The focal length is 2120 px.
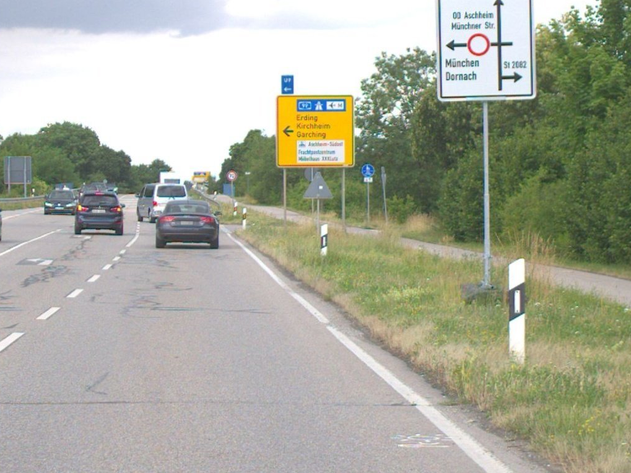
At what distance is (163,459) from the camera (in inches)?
482

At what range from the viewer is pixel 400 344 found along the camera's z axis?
22681 mm

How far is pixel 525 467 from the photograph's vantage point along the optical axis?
12083mm

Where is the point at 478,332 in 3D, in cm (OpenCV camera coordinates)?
(161, 95, 2118)

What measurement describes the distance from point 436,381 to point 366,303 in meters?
11.2

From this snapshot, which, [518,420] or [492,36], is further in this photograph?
[492,36]

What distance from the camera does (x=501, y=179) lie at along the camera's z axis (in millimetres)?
69394

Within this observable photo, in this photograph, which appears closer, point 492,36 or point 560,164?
point 492,36

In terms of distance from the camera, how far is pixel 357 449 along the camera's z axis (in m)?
12.8

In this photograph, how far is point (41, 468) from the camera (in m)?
11.8

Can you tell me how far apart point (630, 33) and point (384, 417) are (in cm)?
4323

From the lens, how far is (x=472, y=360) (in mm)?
17831

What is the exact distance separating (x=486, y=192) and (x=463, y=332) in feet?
159

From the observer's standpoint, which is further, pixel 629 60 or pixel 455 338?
pixel 629 60

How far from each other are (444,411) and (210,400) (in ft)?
6.08

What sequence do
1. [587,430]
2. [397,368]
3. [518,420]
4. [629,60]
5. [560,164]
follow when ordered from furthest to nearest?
[560,164]
[629,60]
[397,368]
[518,420]
[587,430]

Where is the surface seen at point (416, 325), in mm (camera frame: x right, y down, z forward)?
(1098, 959, 23216)

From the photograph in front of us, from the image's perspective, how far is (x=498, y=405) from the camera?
14990 mm

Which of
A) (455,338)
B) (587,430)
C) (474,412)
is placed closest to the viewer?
(587,430)

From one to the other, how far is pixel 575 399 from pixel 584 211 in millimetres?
38890

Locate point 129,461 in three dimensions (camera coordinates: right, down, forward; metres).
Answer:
(-1.07, 1.28, 12.14)

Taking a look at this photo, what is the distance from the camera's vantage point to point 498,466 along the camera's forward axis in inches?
477

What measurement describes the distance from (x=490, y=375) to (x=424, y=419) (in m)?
1.54
